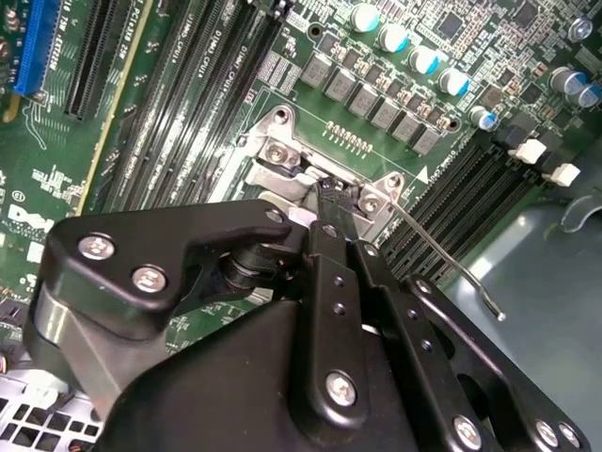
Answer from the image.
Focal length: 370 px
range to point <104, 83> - 13.6 centimeters
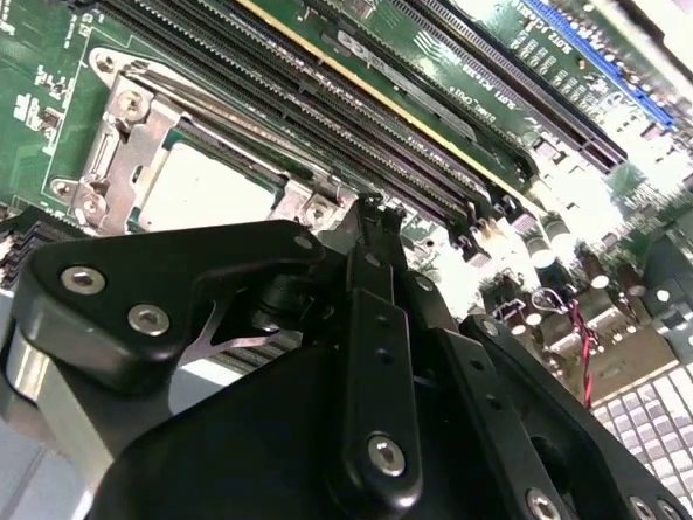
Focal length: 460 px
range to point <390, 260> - 13.4 centimeters
